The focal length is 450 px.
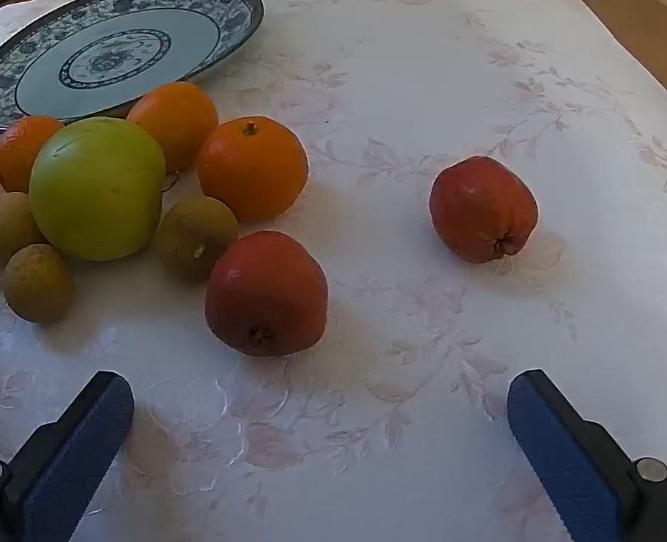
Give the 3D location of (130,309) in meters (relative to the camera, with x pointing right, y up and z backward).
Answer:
(-0.062, -0.012, -0.128)

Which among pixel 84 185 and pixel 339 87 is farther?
pixel 339 87

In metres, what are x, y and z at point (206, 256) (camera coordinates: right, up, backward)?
(-0.036, 0.004, -0.125)

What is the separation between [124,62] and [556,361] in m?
0.245

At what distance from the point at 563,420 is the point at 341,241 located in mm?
88

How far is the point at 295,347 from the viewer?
112 millimetres

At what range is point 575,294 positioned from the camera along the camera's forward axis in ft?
0.441

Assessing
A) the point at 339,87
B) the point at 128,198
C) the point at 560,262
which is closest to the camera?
the point at 128,198

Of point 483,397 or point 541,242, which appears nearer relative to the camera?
point 483,397

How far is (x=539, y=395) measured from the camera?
0.306ft

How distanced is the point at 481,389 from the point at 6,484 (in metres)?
0.114

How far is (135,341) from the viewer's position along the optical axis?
0.122 metres

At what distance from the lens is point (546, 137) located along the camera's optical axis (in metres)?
0.179

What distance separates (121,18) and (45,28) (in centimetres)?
5.5

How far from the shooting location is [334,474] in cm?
10.3

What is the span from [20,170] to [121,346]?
7.6cm

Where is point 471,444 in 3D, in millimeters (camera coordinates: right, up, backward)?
(36, -45, -108)

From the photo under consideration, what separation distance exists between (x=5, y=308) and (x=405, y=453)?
0.135 metres

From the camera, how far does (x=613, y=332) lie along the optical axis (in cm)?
12.6

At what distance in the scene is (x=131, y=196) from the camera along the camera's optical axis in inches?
4.69

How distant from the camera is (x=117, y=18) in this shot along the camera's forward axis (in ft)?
0.792

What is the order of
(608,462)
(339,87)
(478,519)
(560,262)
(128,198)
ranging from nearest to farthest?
(608,462) → (478,519) → (128,198) → (560,262) → (339,87)

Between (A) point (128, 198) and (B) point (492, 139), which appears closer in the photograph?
(A) point (128, 198)
